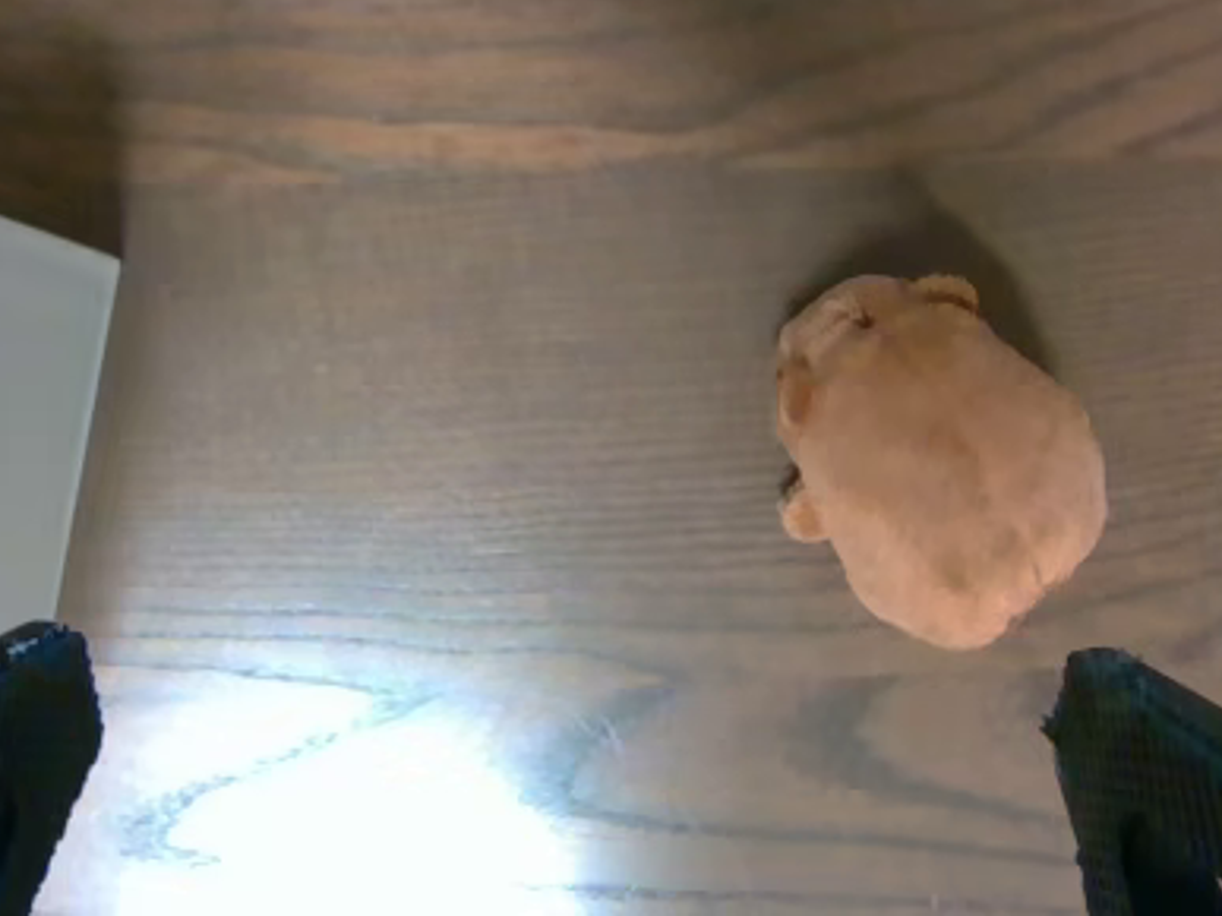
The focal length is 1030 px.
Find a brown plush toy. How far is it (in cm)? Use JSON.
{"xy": [936, 437], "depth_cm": 28.3}
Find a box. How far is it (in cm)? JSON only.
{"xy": [17, 311], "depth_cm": 30.3}
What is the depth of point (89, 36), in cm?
37.1
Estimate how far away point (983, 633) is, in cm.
29.4
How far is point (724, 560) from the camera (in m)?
0.357
